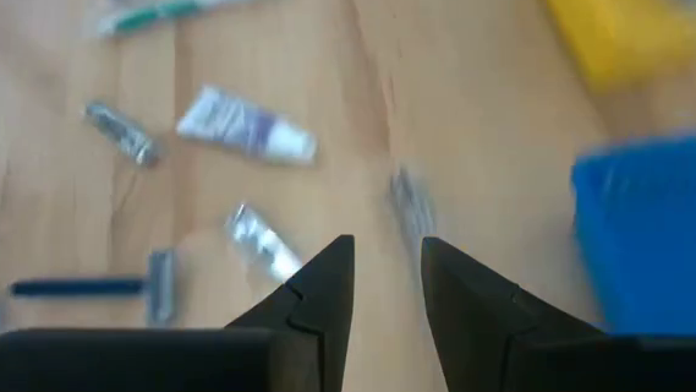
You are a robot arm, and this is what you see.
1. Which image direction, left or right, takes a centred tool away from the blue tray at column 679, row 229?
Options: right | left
left
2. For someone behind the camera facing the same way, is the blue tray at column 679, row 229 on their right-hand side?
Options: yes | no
yes
